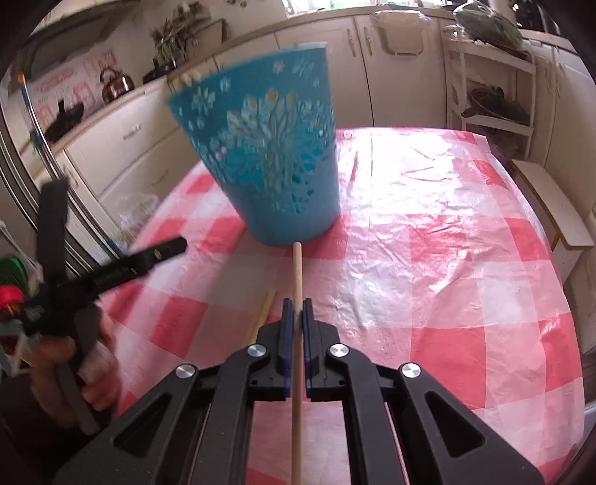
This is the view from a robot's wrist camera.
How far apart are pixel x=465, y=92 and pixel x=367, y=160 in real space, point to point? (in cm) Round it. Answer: 74 centimeters.
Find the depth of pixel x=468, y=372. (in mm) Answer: 96 millimeters.
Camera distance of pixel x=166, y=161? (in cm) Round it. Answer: 112 centimeters.
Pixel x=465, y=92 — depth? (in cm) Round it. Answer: 52 centimeters.
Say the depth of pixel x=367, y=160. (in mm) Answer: 275 millimeters.
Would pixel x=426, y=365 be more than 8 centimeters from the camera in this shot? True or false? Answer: True.
